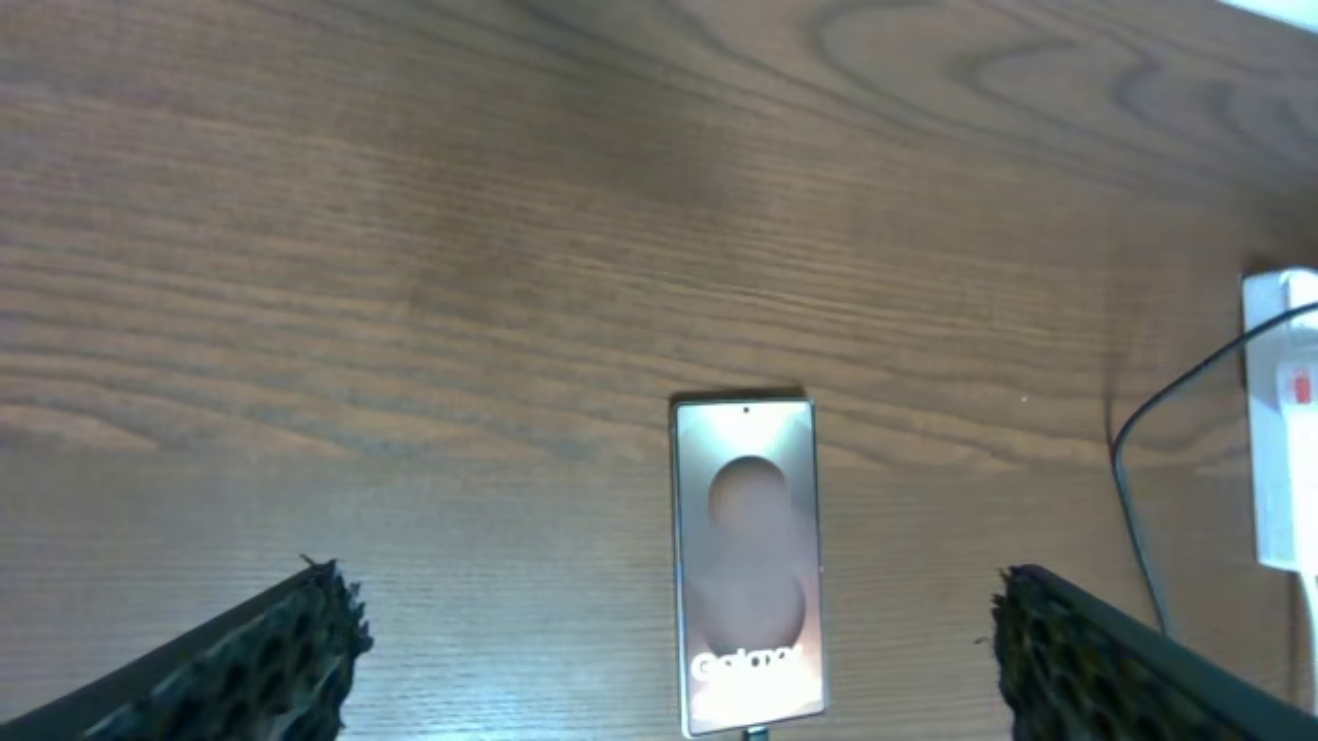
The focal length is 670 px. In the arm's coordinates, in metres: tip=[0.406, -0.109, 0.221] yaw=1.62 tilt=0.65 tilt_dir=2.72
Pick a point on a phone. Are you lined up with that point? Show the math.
Phone: pixel (744, 439)
Where the gripper would land if lowered vertically: (500, 497)
Gap right in the picture ~ 0.116 m
Gap up in the picture ~ 0.027 m
Picture right, in the arm's axes = (cos(yaw), sin(yaw)) = (cos(1.62), sin(1.62)) = (-0.049, 0.999)
Picture up, in the arm's axes = (-sin(yaw), cos(yaw)) = (-0.999, -0.049)
Move = gap right * picture right + gap up * picture up = 0.116 * (-0.049, 0.999) + 0.027 * (-0.999, -0.049) = (-0.033, 0.115) m
Target = tip + move = (0.406, -0.109) + (-0.033, 0.115) = (0.373, 0.006) m
Length of the move = sqrt((-0.033)**2 + 0.115**2) = 0.120 m
Lined up (within 0.02 m)? 0.120 >= 0.02, so no
